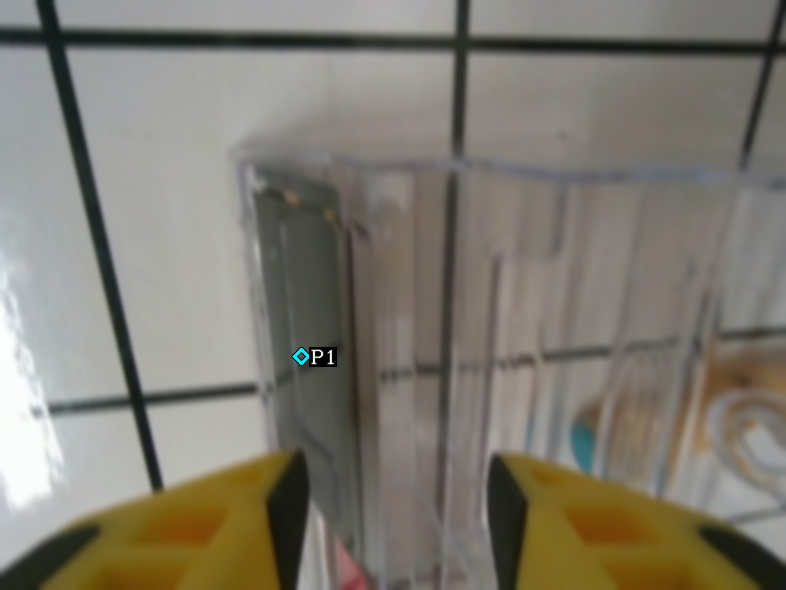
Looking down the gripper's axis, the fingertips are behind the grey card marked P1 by 3 cm.
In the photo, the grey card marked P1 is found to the left of the gripper.
